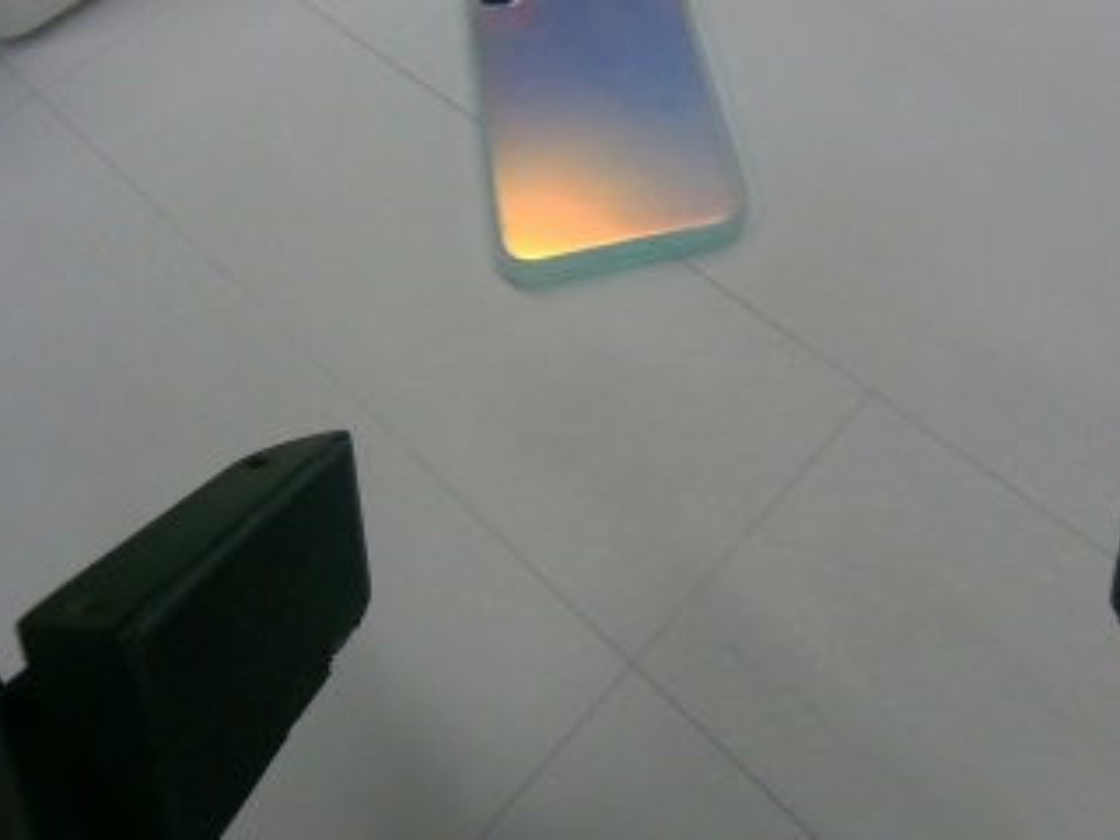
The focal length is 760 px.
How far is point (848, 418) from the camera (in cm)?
19.9
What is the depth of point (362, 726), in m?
0.179
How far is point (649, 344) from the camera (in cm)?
21.3
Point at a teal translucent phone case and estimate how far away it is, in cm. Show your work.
Position in the image: (621, 194)
Opposite edges: (488, 144), (720, 115)
Apparent span = sqrt((720 - 488)^2 + (144 - 115)^2) = 234 px
Actual span ≈ 7.5 cm
Depth = focal length * actual span / apparent span = 760 * 7.5 / 234 = 24.4 cm
